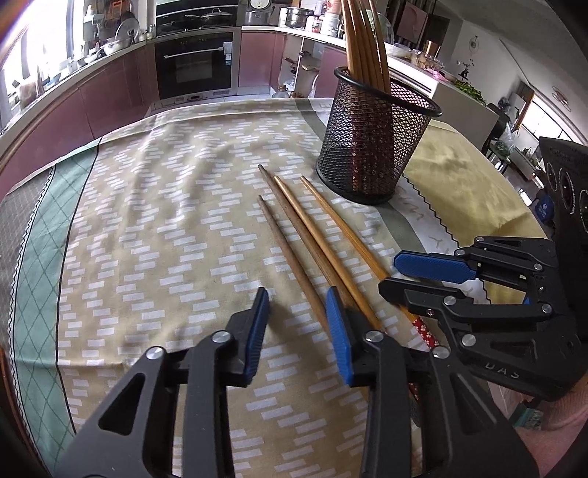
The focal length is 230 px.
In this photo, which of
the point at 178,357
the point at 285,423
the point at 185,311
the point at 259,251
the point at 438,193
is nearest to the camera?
the point at 178,357

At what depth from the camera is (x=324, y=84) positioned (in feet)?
3.727

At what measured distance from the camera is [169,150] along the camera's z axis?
0.199m

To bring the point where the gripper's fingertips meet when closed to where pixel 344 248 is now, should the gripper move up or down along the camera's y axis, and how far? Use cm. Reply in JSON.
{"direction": "up", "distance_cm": 2.7}

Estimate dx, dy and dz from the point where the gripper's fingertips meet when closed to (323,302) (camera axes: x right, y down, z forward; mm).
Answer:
(17, 5, 4)

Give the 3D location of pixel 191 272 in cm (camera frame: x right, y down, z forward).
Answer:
(-6.7, 2.2, 13.2)

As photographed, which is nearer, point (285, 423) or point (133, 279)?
point (285, 423)

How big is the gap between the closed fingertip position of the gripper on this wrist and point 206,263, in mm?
61

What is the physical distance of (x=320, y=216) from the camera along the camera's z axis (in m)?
0.175

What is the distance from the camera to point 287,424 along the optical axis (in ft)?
0.293

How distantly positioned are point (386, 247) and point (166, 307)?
0.527ft

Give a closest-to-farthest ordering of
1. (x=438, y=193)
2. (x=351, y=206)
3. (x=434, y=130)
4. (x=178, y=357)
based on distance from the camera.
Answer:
(x=178, y=357) → (x=351, y=206) → (x=438, y=193) → (x=434, y=130)

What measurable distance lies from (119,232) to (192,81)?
237.5 cm

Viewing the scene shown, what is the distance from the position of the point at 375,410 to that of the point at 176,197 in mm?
186

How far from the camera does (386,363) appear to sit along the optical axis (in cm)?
6.3

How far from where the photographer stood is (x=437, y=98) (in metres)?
0.534

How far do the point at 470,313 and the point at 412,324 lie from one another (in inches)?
2.17

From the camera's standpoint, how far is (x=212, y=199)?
169 mm

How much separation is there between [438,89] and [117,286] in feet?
2.831

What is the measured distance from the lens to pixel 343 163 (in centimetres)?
17.4

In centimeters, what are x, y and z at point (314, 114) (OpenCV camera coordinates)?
(2.5, -17.0, 28.0)

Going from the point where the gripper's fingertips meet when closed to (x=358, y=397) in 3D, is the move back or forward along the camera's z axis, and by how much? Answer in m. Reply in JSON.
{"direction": "back", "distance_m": 0.028}

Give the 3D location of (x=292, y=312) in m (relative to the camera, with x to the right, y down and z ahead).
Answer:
(-0.002, 0.044, 0.129)

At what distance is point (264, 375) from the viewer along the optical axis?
4.12 inches

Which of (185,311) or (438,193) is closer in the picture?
(185,311)

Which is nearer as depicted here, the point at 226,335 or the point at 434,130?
the point at 226,335

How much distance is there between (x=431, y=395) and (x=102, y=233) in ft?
0.735
